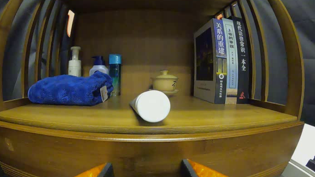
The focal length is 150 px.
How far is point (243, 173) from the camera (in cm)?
15.6
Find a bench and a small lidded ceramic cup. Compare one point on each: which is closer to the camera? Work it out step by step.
Bench: pixel (87, 117), depth ~ 19.4 cm
Small lidded ceramic cup: pixel (165, 82), depth ~ 42.7 cm
Comparison: 19.4 < 42.7
Answer: bench
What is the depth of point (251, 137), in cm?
15.1
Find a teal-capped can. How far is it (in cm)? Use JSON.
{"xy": [115, 73], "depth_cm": 45.3}
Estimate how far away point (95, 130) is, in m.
0.16
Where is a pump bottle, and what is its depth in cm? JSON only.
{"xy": [75, 62], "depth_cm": 44.9}
